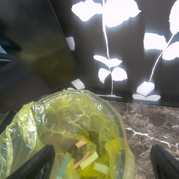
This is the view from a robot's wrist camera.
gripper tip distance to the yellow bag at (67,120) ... 0.24 m
